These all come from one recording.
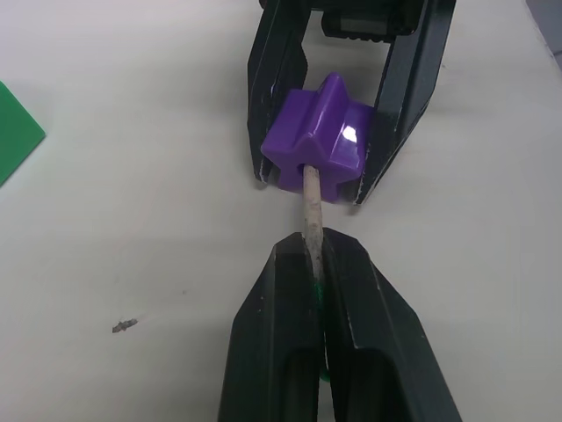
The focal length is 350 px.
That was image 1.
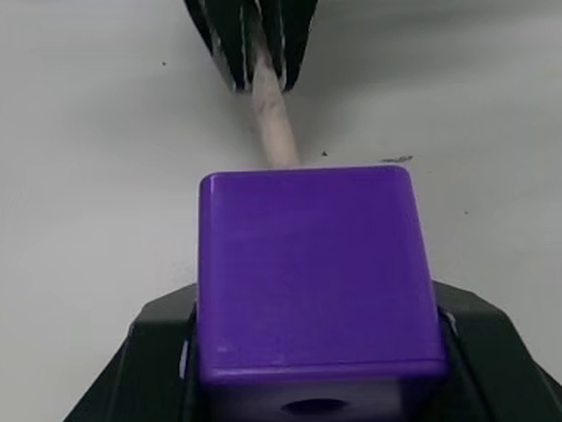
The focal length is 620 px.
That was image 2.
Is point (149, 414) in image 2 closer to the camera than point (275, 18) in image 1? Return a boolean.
True
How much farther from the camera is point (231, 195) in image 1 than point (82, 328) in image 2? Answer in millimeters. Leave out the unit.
30
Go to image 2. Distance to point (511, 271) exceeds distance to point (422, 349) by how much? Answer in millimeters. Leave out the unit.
33
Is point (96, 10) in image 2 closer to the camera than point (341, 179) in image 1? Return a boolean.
False
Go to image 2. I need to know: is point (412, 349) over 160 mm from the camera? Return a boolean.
False
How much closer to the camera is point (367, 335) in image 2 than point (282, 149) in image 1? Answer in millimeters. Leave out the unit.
45
